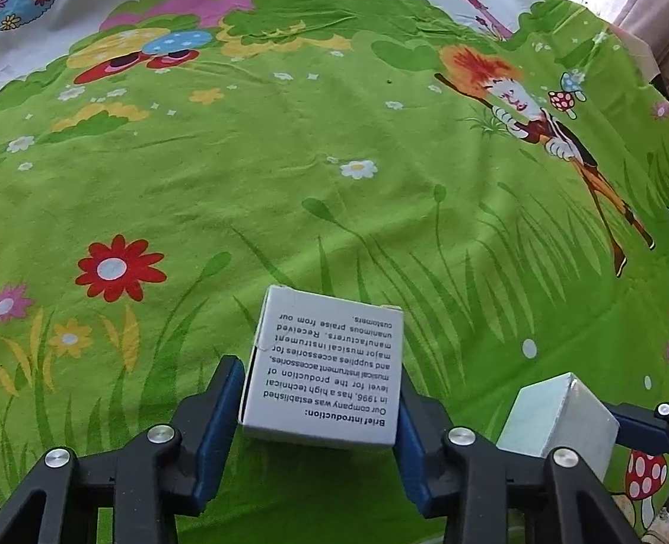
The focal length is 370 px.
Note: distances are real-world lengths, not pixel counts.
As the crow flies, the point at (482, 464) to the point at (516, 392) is 93 millimetres.
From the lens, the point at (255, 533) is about 101 millimetres away.
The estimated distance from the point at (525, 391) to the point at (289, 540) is 114 millimetres.
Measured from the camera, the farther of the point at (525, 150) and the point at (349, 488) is the point at (525, 150).
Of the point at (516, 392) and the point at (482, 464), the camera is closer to the point at (482, 464).
